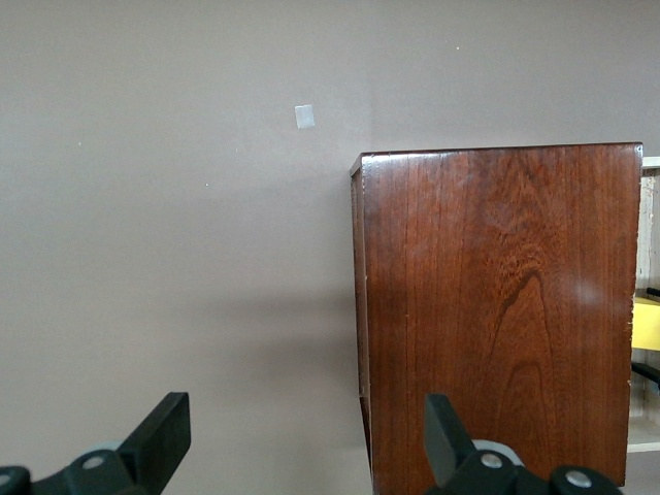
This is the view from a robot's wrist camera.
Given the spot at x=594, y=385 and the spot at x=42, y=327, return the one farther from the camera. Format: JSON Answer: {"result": "spot at x=42, y=327"}
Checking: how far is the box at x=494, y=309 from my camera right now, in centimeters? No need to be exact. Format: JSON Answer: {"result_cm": 37}
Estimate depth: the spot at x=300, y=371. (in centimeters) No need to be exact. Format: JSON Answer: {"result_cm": 59}
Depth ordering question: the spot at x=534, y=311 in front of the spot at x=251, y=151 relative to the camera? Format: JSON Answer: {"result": true}
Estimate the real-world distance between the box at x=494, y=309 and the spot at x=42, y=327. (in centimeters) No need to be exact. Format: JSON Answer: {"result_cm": 61}
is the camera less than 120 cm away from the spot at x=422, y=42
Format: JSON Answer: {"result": true}
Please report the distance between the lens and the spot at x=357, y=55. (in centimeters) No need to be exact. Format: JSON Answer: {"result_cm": 54}
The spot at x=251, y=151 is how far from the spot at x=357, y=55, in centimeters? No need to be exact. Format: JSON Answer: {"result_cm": 19}
